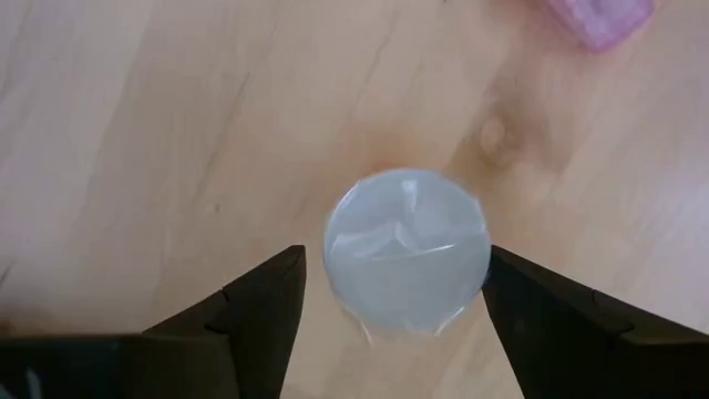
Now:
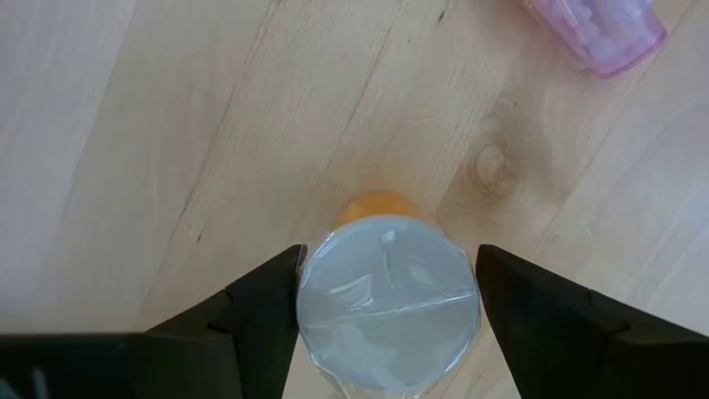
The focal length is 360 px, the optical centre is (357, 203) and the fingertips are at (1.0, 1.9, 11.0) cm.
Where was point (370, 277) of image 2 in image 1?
[389, 225]
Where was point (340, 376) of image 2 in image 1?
[362, 315]
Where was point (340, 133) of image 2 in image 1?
[350, 110]
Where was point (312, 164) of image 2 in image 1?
[322, 144]
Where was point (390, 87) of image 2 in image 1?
[397, 66]
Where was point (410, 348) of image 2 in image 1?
[428, 290]
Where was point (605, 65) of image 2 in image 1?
[598, 40]
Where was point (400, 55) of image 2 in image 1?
[406, 36]
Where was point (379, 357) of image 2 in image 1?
[399, 298]
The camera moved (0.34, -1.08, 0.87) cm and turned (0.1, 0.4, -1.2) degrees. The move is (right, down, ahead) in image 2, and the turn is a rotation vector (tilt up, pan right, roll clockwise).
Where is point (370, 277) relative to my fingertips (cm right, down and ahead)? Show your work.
Same point in image 1: (389, 225)
Lens distortion: small
Corrected for the turn = (389, 225) rotated by (-0.1, -0.4, 1.2) degrees = (386, 226)
Disparity in y = 226 - 277 = -51 px
Pixels from centre = 226 - 203 = 23 px
Depth = (focal length × move down - pixels from centre × move ahead) / disparity = (360 × (-1.08) - 23 × 0.87) / (-51) = (-388.8 - 20.01) / (-51) = -408.81 / (-51) = 8.0 cm
Right of the camera = (x - centre x) × depth / focal length = (370 - 357) × 8.0 / 360 = 0.3 cm
Down from the camera = (y - centre y) × depth / focal length = (277 - 203) × 8.0 / 360 = 1.6 cm
From the fingertips = (right, down, depth) - fingertips = (0.3, 1.6, 8.0) - (1.0, 1.9, 11.0) = (-0.7, -0.3, -3.0) cm
Is that point where the fingertips would close? maybe
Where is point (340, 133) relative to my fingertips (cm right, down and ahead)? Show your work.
Same point in image 1: (350, 110)
Lens distortion: small
Corrected for the turn = (350, 110) rotated by (-0.1, -0.4, 1.2) degrees = (349, 111)
Disparity in y = 111 - 133 = -22 px
Pixels from centre = 111 - 203 = -92 px
Depth = (focal length × move down - pixels from centre × move ahead) / disparity = (360 × (-1.08) - (-92) × 0.87) / (-22) = (-388.8 - (-80.04)) / (-22) = -308.76 / (-22) = 14.0 cm
Right of the camera = (x - centre x) × depth / focal length = (340 - 357) × 14.0 / 360 = -0.7 cm
Down from the camera = (y - centre y) × depth / focal length = (133 - 203) × 14.0 / 360 = -2.7 cm
From the fingertips = (right, down, depth) - fingertips = (-0.7, -2.7, 14.0) - (1.0, 1.9, 11.0) = (-1.7, -4.6, 3.0) cm
Is that point where the fingertips would close? no
